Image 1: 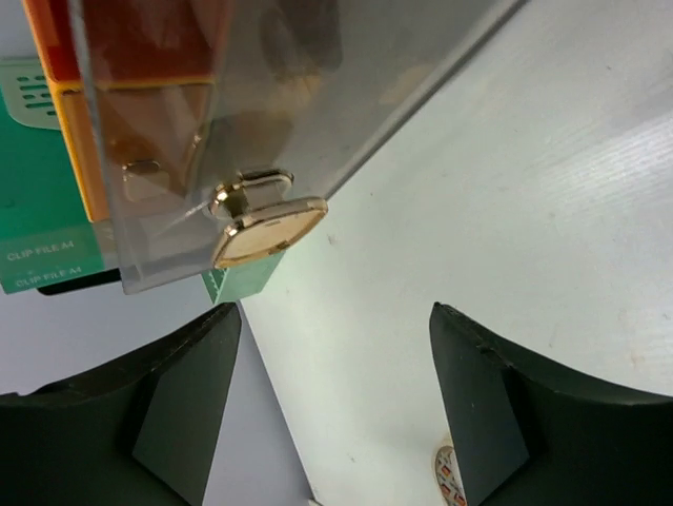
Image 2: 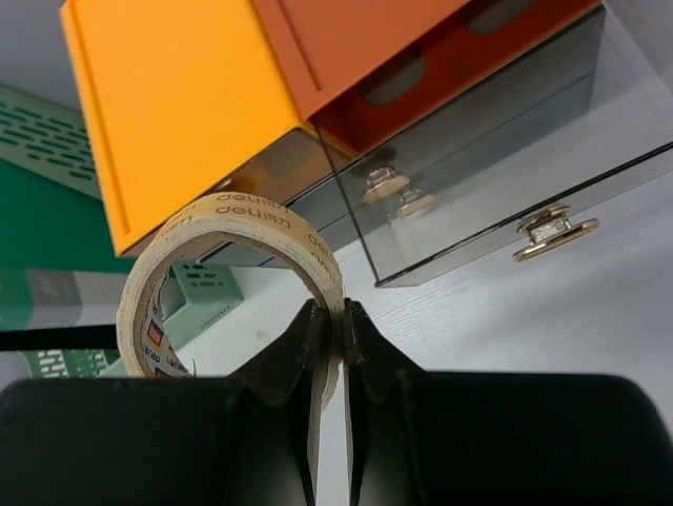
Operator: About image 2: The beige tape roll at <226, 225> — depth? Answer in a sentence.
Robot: The beige tape roll at <226, 225> has a depth from the camera of 11.9 cm.
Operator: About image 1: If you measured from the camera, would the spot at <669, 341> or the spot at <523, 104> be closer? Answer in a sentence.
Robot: Comparing how far the spot at <669, 341> and the spot at <523, 104> are from the camera, the nearer is the spot at <669, 341>.
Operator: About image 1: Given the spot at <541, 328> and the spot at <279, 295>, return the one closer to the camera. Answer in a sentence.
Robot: Of the spot at <541, 328> and the spot at <279, 295>, nearest the camera position is the spot at <541, 328>.
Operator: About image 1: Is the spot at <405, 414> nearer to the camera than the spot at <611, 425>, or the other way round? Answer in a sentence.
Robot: For the spot at <611, 425> versus the spot at <405, 414>, closer to the camera is the spot at <611, 425>.
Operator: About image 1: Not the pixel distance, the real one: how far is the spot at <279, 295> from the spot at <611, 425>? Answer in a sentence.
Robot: The vector from the spot at <279, 295> to the spot at <611, 425> has a length of 65.4 cm.
